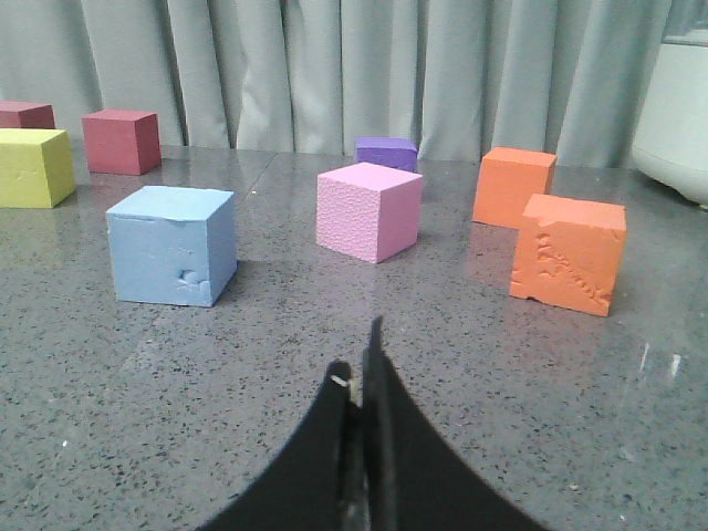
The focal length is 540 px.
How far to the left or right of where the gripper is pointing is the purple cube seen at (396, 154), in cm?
right: 3.9
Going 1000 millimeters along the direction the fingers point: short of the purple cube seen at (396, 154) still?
Nope.
